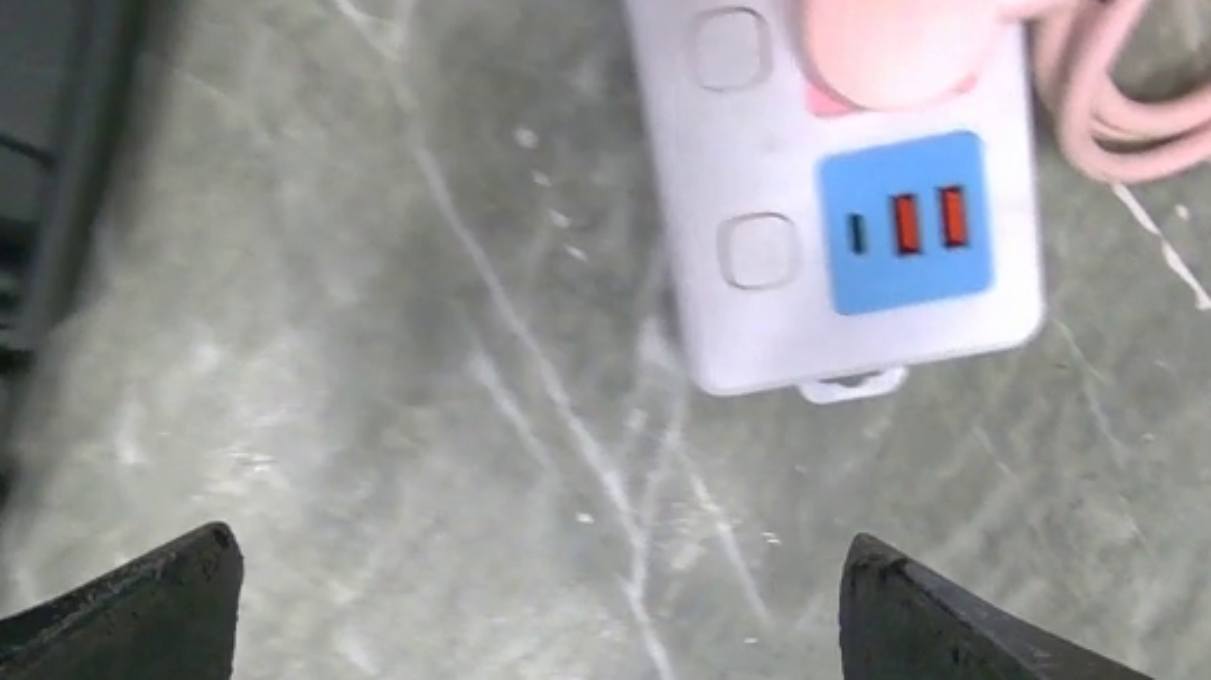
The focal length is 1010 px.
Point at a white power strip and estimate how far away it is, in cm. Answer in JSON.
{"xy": [847, 216], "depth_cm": 21.4}
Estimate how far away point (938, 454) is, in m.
0.266
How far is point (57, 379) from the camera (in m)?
0.241
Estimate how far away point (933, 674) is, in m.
0.108
